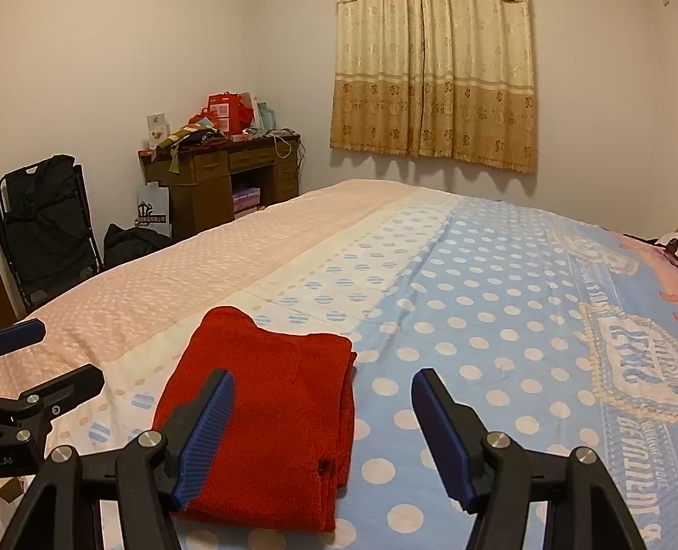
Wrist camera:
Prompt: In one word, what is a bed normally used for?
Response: Sleeping

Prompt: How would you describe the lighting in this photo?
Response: Dim, warm indoor light

Prompt: Please tell me whether the point at [160, 68] or the point at [285, 462] is farther from the camera.
Response: Probably the point at [160, 68].

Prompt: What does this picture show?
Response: A gripper's black fingers are in front of a folded red cloth on a large bed with a patterned cover, with a desk and a curtained window in the background.

Prompt: I'd like the distance from the camera to the garment at [264, 401].
Response: 0.279 metres from the camera.

Prompt: Which is the closer of the two, the point at [303, 359] or the cluttered wooden desk at [223, 172]?
Response: The point at [303, 359] sits closer.

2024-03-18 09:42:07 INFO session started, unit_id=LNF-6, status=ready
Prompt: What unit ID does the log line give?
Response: The unit ID in the log line is LNF-6.

